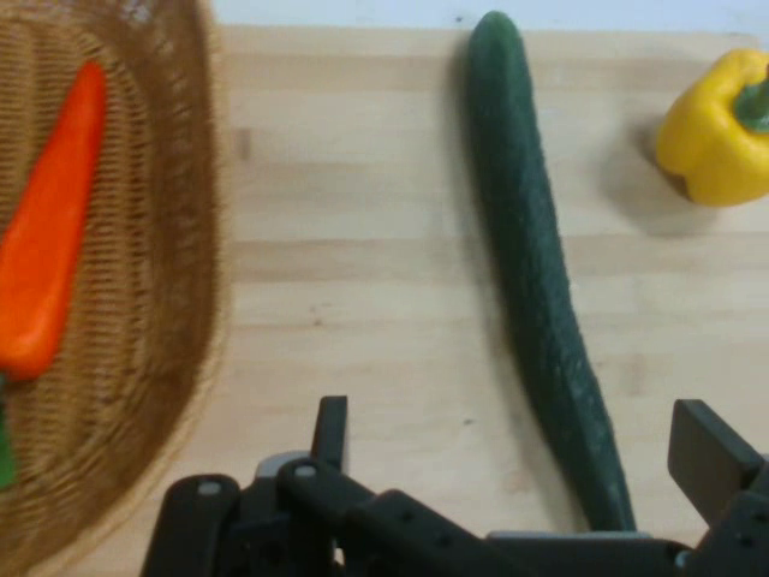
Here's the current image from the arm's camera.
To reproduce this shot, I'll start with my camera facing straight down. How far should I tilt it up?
17 degrees
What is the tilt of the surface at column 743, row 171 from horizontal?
77 degrees
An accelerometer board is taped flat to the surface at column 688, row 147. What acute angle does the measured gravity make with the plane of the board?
1 degree
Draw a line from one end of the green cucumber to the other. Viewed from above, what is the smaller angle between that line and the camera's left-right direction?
79 degrees
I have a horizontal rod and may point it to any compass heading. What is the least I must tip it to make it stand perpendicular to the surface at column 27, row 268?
65 degrees
